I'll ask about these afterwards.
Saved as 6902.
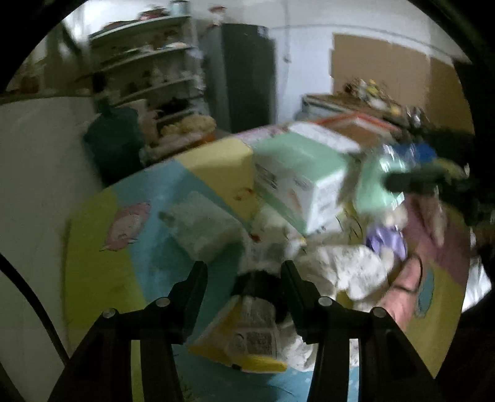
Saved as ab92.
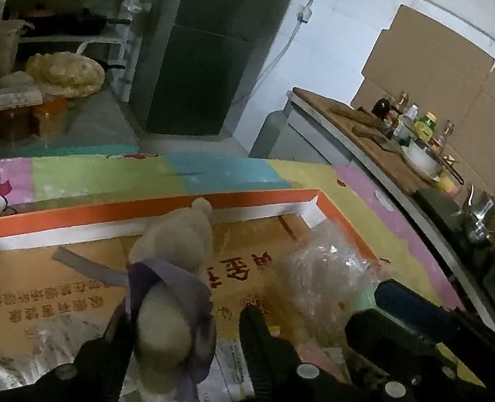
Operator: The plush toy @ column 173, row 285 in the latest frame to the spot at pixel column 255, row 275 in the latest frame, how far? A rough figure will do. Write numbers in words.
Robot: One hundred eighteen millimetres.
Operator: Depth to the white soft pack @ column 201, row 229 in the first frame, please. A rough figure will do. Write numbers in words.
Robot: One hundred sixty-one millimetres.
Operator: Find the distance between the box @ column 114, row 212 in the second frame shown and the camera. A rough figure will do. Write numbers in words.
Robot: One hundred seventy millimetres.
